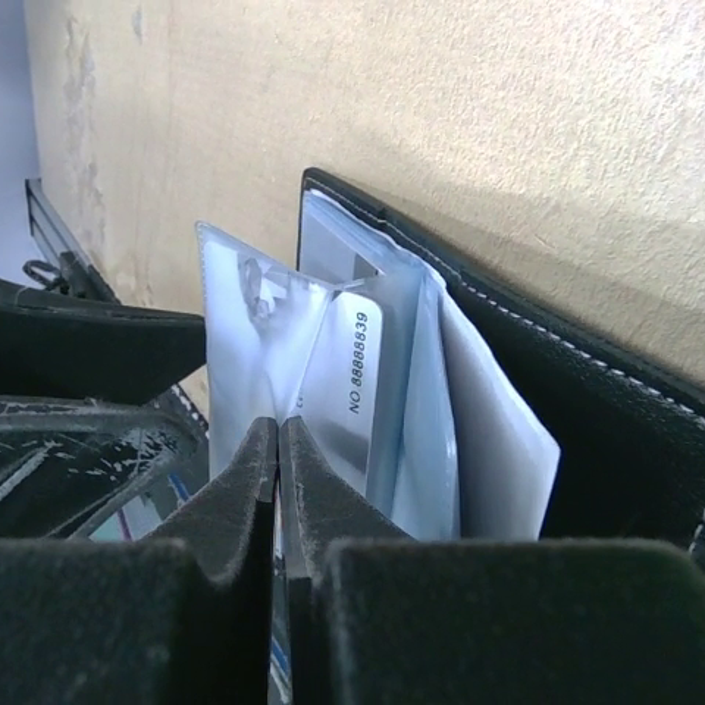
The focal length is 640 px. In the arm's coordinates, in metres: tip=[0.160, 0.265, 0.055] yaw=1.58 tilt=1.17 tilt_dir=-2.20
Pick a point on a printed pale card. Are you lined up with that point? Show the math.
Printed pale card: pixel (356, 385)
Going straight down, the gripper lands at: (433, 395)
Gap right in the image ≈ 0.014 m (measured parallel to the ground, though from here the point appears left of the landing spot)
Gap up in the image ≈ 0.013 m
Image right, in the arm's axes = (cos(yaw), sin(yaw)) = (cos(1.58), sin(1.58)) = (-0.009, 1.000)
Image up, in the arm's axes = (-sin(yaw), cos(yaw)) = (-1.000, -0.009)
Move = gap right × image right + gap up × image up = 0.014 × (-0.009, 1.000) + 0.013 × (-1.000, -0.009) = (-0.013, 0.014) m
Goal = tip + move = (0.160, 0.265) + (-0.013, 0.014) = (0.147, 0.279) m
Distance to move = √((-0.013)² + 0.014²) = 0.019 m
Lined up (within 0.02 m)? 0.019 < 0.02, so yes
